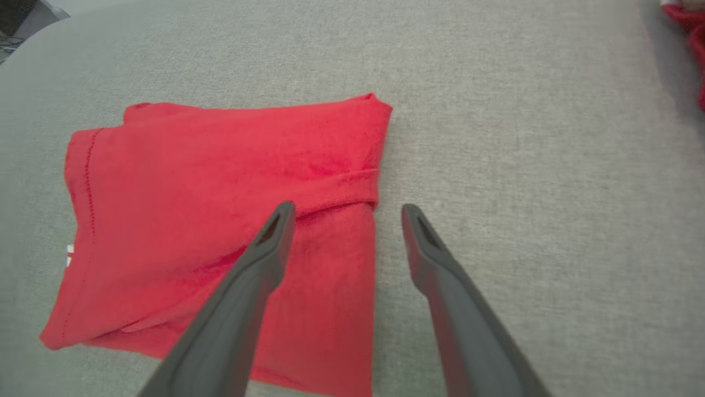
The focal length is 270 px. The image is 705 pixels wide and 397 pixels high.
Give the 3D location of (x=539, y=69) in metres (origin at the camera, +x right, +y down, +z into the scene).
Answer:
(0.126, -0.085, 0.176)

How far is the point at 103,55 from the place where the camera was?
302 millimetres

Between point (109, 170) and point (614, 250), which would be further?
point (109, 170)

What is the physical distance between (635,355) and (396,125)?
0.554 feet

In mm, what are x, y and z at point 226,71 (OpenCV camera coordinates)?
(-108, -108, 233)

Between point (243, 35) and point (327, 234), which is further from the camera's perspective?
point (243, 35)

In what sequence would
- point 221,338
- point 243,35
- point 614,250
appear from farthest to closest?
point 243,35, point 614,250, point 221,338

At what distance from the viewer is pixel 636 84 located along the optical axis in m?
0.161

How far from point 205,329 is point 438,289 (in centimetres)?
5.9

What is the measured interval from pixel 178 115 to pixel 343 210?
129 millimetres

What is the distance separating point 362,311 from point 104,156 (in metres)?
0.188

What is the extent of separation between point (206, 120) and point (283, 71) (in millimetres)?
81

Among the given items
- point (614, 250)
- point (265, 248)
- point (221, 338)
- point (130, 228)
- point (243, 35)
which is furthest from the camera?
point (243, 35)

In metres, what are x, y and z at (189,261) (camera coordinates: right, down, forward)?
(-0.088, 0.036, 0.146)

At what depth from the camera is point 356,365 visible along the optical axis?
12.8 cm

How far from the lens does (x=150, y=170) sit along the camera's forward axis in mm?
161

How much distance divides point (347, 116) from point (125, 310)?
6.77 inches

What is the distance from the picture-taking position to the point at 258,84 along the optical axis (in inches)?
8.58

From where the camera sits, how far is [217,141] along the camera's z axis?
160 mm

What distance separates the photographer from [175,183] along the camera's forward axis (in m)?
0.155

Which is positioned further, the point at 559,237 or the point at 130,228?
the point at 130,228

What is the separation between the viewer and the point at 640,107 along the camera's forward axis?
154 millimetres

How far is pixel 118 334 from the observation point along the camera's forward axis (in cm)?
16.2
